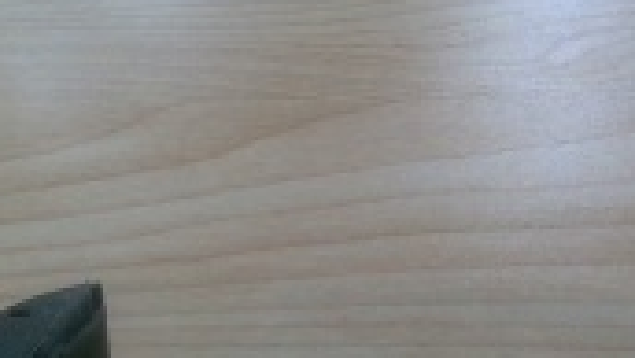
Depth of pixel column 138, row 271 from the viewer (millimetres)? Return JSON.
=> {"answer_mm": 165}
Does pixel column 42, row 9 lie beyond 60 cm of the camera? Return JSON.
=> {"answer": false}
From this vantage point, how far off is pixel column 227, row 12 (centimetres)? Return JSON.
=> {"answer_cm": 23.7}
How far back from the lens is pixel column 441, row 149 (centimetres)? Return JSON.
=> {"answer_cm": 18.0}
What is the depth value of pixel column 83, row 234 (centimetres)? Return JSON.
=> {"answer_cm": 17.6}
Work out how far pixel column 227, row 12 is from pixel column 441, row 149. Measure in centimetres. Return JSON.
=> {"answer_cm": 8.7}
